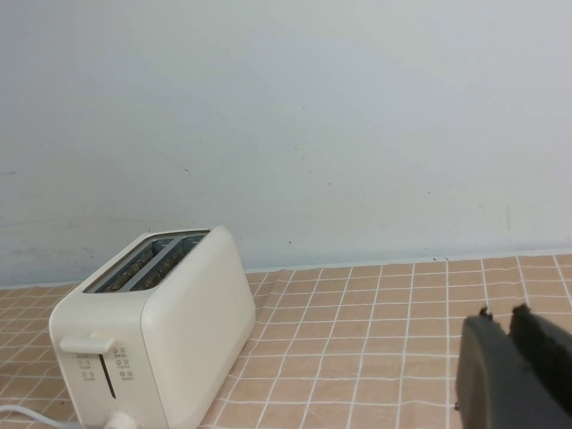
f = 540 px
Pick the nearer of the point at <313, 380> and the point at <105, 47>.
The point at <313, 380>

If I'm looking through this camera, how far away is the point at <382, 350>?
65.5cm

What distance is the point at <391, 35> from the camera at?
71.0cm

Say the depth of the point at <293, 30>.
73.5cm

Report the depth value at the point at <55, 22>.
80.6cm

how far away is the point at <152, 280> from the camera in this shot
54.8cm

